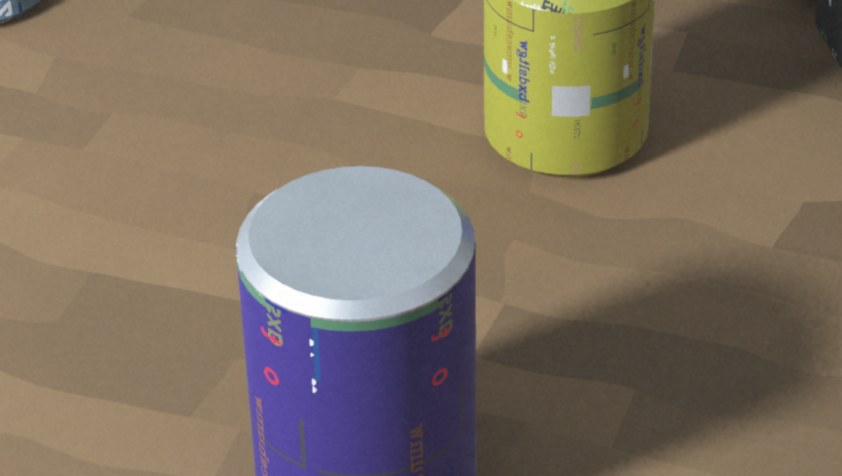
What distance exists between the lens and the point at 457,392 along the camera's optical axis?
2.454 feet

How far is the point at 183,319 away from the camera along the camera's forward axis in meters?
0.87

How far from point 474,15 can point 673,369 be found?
0.24 m

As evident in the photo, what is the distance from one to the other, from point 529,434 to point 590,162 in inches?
5.63

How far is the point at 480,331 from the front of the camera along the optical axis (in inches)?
33.92

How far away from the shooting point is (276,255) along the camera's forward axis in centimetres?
72.5

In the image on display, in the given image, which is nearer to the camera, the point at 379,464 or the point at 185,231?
the point at 379,464

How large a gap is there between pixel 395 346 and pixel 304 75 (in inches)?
11.53

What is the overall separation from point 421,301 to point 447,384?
40mm

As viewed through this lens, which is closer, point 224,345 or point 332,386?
point 332,386

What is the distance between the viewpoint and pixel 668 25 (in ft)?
3.32

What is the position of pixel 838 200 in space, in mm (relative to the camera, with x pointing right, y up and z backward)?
(161, 14, -917)

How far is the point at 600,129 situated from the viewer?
2.991ft

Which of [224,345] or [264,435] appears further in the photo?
[224,345]

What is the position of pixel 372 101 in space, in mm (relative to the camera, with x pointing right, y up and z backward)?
(-20, 56, -973)

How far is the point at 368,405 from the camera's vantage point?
0.73 meters

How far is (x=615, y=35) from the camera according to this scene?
2.908ft
